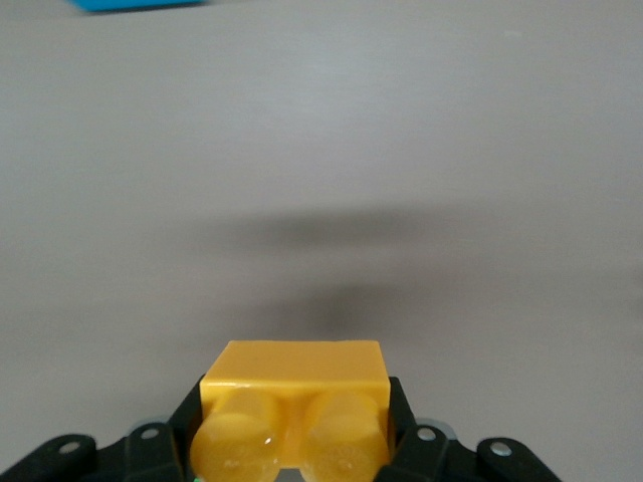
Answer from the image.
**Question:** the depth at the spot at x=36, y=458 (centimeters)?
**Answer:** 9.9 centimeters.

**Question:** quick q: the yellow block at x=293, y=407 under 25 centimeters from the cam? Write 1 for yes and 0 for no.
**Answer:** 1

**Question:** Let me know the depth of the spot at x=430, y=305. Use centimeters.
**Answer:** 33.8 centimeters.

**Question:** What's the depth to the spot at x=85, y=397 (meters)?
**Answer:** 0.365 meters.

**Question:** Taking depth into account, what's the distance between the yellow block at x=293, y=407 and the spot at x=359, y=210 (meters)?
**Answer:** 0.211 meters.

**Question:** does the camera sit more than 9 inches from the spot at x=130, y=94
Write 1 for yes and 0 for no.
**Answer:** 1

